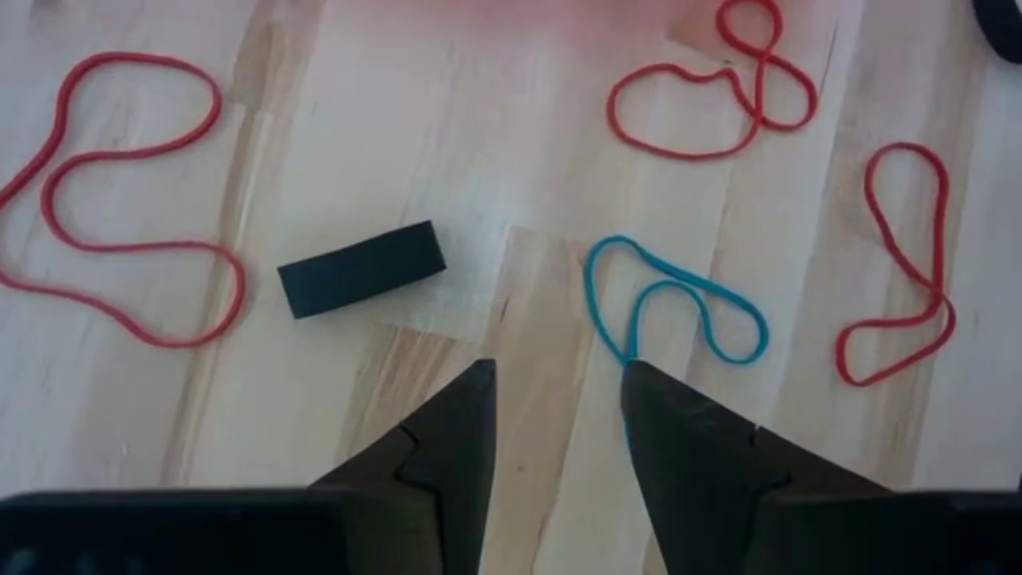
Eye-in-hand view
The true length of the small black block @ [339, 278], not its pixel size, is 2.1 inches.
In reality, the small black block @ [339, 278] is 0.7 inches wide.
The photo places the small black block @ [339, 278] at a depth of 6.9 inches.
